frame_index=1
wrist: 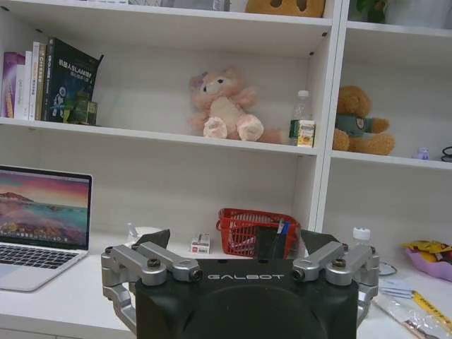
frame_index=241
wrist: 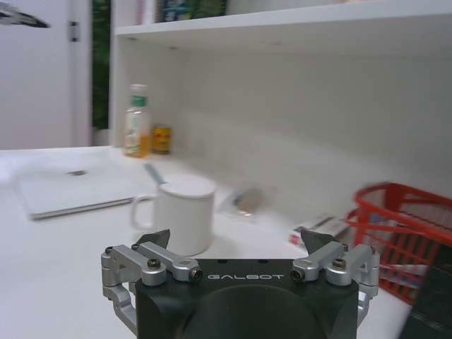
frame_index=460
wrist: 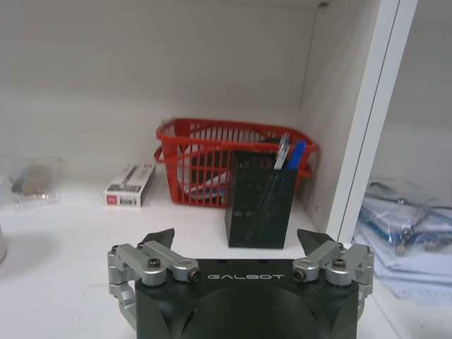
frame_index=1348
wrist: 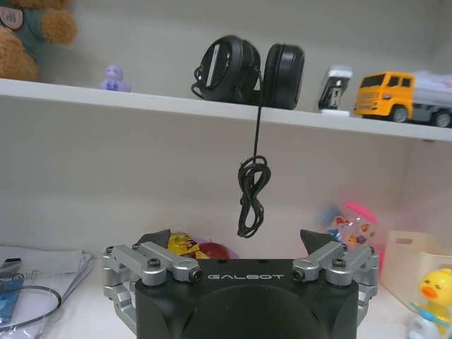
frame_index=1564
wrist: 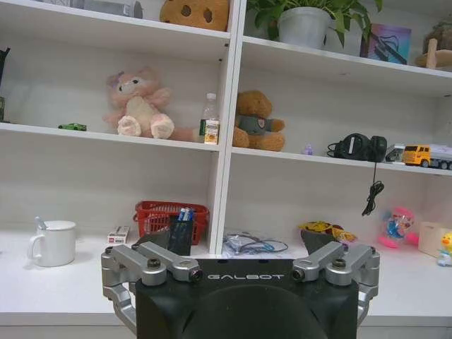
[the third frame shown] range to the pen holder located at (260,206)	334 mm
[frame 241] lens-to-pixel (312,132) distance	617 mm
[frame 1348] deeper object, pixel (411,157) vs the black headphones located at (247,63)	Pixel (411,157)
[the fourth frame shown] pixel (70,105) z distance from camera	545 mm
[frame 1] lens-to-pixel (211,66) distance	989 mm
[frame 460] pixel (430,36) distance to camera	504 mm
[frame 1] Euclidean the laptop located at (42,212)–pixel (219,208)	545 mm
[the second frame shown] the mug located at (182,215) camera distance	375 mm
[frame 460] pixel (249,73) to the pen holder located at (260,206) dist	306 mm
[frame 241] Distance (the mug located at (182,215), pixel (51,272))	168 mm
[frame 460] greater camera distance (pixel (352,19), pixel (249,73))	Pixel (249,73)
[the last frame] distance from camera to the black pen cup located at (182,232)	835 mm
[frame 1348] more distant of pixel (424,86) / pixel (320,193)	Pixel (320,193)
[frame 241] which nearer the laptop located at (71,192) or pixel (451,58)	Pixel (451,58)
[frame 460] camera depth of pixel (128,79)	539 mm
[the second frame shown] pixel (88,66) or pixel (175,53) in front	Pixel (175,53)
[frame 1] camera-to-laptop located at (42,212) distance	727 mm
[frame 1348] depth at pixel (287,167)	635 mm
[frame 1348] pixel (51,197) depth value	574 mm
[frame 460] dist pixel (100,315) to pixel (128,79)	435 mm
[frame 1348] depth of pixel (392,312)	519 mm
